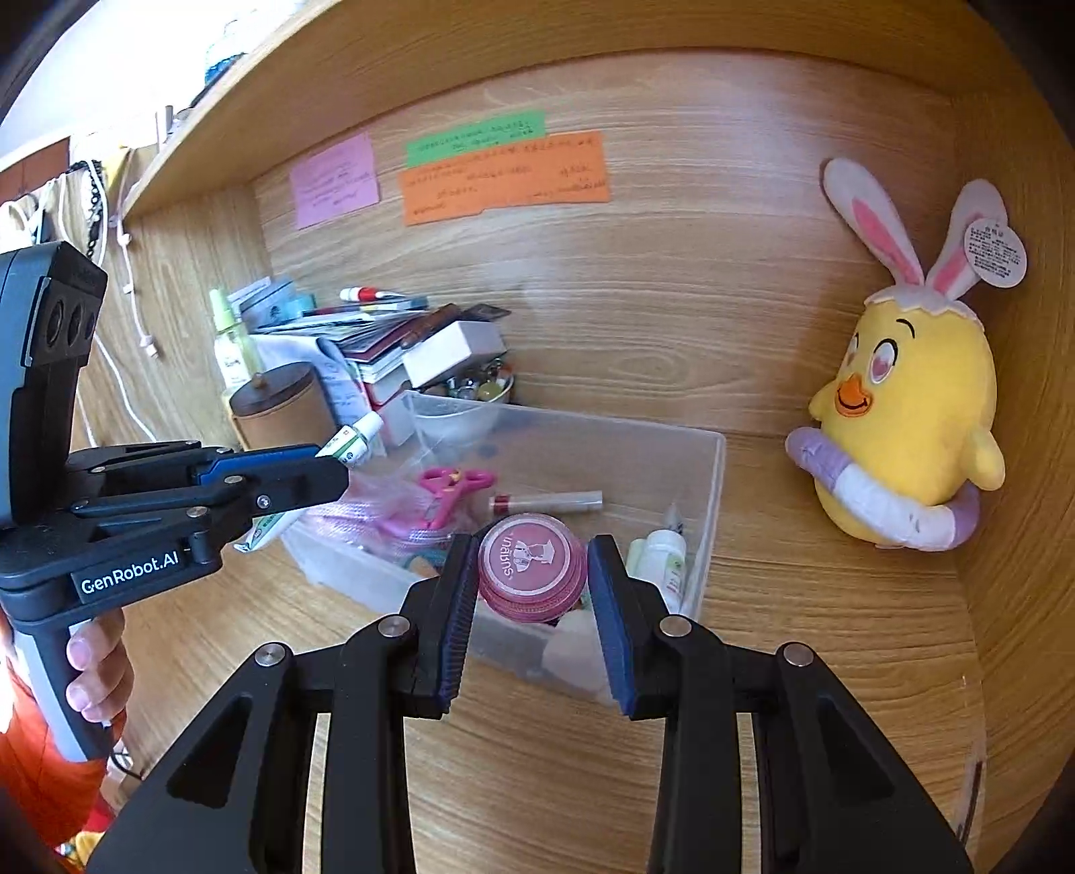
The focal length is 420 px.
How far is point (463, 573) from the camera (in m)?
0.100
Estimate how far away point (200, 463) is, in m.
0.135
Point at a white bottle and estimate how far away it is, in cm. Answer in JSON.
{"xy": [662, 559], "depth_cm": 20.6}
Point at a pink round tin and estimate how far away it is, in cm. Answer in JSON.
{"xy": [531, 563], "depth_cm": 11.4}
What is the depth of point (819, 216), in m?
0.228
